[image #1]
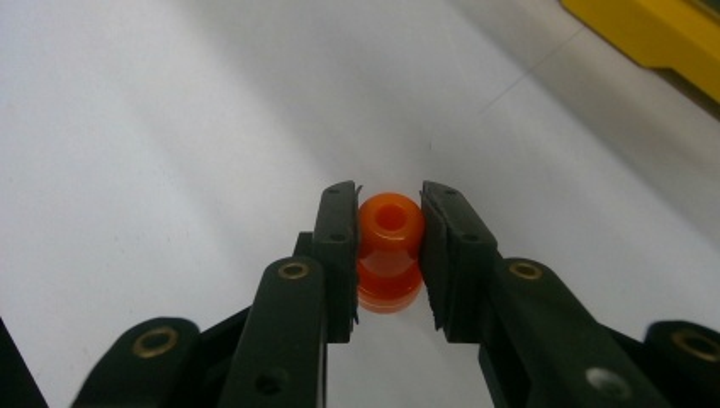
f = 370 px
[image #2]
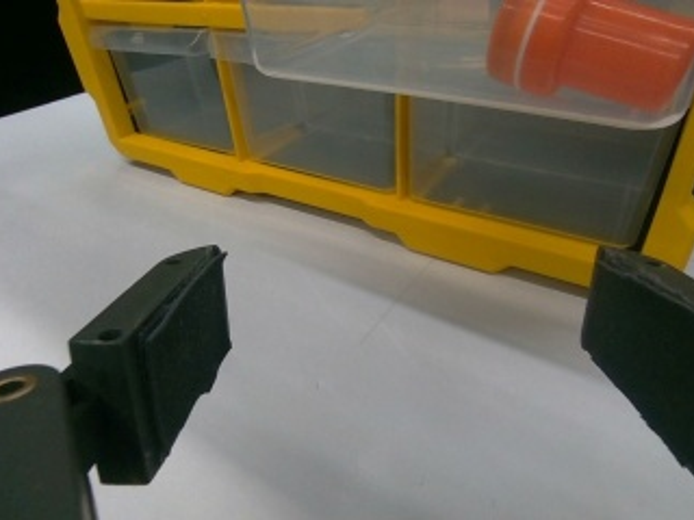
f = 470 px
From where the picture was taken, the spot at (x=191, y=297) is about 85 mm away.
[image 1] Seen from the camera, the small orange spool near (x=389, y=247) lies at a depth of 93 mm.
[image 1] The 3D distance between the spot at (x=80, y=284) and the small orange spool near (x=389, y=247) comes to 135 mm.
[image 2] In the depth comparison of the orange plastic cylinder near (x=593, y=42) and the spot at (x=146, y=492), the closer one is the orange plastic cylinder near (x=593, y=42).
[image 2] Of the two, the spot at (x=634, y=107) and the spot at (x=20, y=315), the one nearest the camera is the spot at (x=634, y=107).
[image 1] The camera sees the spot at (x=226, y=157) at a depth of 164 mm.
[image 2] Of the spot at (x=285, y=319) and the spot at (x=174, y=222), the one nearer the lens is the spot at (x=285, y=319).
